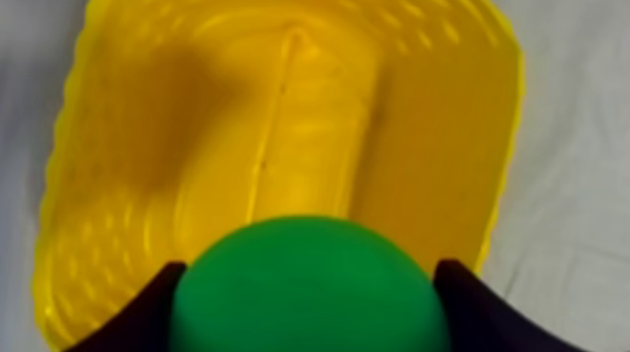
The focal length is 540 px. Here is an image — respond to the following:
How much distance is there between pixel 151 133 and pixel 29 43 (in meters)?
0.11

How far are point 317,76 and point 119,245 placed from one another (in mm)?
150

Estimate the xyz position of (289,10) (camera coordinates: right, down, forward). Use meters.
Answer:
(-0.014, -0.096, 0.298)

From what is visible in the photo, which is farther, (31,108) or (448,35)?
(31,108)

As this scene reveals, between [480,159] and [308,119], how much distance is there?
0.11 meters

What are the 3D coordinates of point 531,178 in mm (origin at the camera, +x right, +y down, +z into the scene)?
(152, 2, 355)

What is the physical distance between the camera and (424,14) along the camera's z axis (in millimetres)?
264

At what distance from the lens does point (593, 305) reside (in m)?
0.37

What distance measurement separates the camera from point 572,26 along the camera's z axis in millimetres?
353

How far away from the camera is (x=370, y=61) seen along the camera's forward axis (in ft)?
1.05

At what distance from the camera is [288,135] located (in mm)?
319

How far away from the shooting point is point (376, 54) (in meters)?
0.32

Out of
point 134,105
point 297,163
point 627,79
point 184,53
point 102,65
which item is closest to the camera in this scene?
point 102,65

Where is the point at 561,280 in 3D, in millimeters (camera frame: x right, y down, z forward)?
(185, 78, 365)

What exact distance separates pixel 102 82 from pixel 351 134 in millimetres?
161

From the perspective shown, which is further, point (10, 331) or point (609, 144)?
point (609, 144)

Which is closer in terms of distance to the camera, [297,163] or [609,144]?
[297,163]

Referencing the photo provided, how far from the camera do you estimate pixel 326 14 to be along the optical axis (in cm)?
30.1

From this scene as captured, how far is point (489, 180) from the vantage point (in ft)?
0.78

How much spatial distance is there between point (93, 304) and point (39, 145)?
0.14 metres

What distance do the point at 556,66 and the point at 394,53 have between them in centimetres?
13.5

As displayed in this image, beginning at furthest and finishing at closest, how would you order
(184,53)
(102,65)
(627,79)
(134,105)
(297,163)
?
(627,79) → (297,163) → (184,53) → (134,105) → (102,65)

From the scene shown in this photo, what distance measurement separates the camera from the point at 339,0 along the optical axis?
0.935ft
